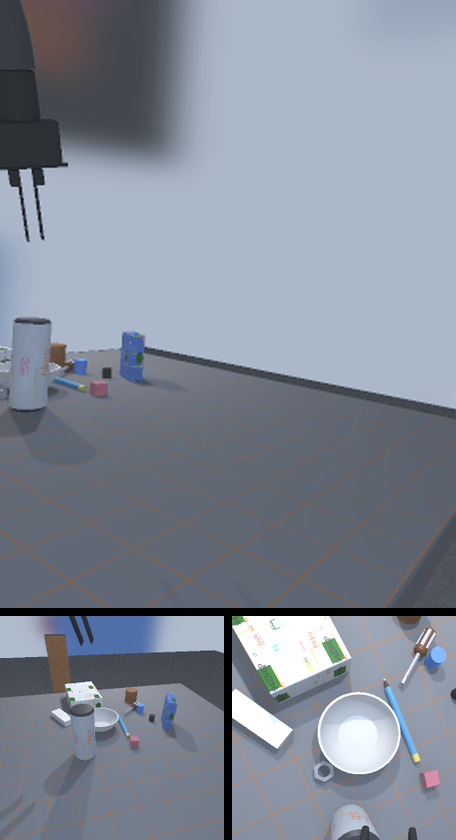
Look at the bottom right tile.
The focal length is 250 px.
1. How far is the cube near (429,778) located from the block near (256,719)?
about 25.1cm
2. Guess how far the block near (256,719) is from the lens.
about 35.4cm
3. The cube near (429,778) is how far from the camera?
about 34.7cm
4. Estimate the true distance between the point at (289,632) and the nut near (319,776).
about 18.6cm
5. please estimate depth for the bowl near (358,733)
about 37.0cm
6. The nut near (319,776) — depth?
about 35.2cm
